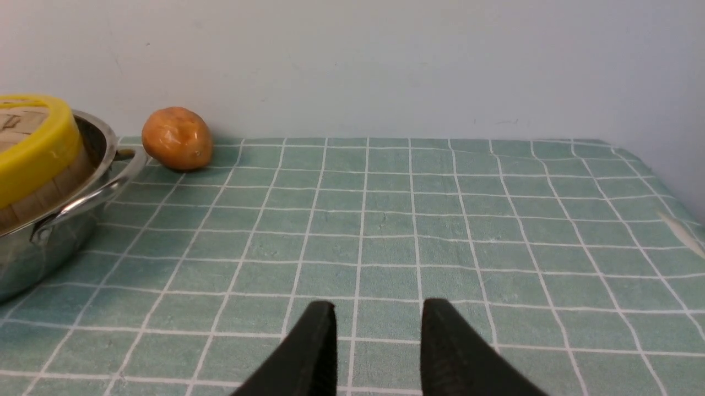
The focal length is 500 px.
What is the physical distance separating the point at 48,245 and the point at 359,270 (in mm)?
220

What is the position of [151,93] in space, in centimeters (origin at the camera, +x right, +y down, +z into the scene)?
(-23.8, -12.8, 56.7)

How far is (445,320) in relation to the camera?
0.10m

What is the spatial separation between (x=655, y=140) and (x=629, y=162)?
0.07 m

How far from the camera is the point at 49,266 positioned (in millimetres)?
368

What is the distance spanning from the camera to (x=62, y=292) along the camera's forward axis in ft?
1.21

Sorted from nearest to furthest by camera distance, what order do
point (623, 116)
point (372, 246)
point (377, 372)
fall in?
point (377, 372) < point (372, 246) < point (623, 116)

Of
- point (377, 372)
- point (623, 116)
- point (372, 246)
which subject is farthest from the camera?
point (623, 116)

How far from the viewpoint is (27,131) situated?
14.30 inches

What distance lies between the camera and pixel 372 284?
363 mm

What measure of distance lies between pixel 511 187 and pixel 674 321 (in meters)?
0.19

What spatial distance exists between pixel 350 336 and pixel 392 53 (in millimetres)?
311

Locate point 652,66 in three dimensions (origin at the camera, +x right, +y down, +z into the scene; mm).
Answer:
(286, -140, 497)

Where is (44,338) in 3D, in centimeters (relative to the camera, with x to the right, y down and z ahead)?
(-20.9, 8.6, 32.9)

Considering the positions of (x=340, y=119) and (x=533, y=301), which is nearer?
(x=533, y=301)

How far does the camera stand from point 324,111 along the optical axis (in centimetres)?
56.1

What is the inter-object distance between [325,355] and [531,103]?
49.5 centimetres

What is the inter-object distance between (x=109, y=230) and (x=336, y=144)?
250 mm

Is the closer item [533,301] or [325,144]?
[533,301]

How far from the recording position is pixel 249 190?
49.4cm

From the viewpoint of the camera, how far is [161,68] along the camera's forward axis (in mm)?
548

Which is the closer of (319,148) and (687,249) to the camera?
(687,249)

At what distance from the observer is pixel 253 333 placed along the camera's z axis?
328 mm
